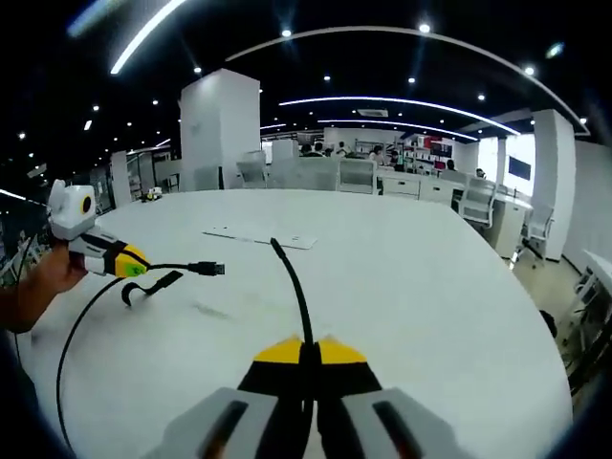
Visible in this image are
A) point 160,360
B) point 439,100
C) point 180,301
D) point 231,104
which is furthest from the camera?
point 439,100

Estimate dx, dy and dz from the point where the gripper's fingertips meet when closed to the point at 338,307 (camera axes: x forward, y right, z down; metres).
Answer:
(0.105, 0.026, 0.023)

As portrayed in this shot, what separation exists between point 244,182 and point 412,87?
403.5cm

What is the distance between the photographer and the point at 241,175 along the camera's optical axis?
100.53 inches

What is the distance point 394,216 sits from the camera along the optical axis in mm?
568

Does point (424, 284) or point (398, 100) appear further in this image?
point (398, 100)

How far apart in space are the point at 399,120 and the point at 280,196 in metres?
6.145

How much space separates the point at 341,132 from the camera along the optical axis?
17.839 ft

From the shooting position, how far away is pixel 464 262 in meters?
0.309

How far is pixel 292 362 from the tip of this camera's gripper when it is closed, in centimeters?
5.2

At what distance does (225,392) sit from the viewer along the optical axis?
0.166 feet

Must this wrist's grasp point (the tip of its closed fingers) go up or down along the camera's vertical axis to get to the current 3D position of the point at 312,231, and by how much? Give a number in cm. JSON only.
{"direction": "up", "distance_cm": 8.0}

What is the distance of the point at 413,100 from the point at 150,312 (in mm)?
5515

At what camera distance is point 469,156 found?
187.71 inches

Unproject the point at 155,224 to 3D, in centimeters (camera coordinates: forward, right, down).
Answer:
(57.2, -55.2, -6.7)

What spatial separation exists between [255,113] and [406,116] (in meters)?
4.680

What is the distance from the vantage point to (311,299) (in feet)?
0.809

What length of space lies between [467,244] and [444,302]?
0.275 meters

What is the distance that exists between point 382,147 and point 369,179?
4.165m

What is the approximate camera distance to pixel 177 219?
607 mm

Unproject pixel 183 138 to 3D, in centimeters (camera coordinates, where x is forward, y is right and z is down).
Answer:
(253.6, -207.8, -173.6)

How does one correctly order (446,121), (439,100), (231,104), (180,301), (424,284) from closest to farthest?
(180,301) < (424,284) < (231,104) < (439,100) < (446,121)

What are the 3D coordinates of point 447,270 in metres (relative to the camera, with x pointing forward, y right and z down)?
(0.292, 0.244, 0.048)

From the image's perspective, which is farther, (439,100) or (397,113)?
(397,113)

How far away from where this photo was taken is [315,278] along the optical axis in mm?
290

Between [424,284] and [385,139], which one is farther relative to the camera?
[385,139]

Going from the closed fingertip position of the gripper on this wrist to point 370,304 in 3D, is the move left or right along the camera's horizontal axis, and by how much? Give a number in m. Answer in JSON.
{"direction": "right", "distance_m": 0.066}
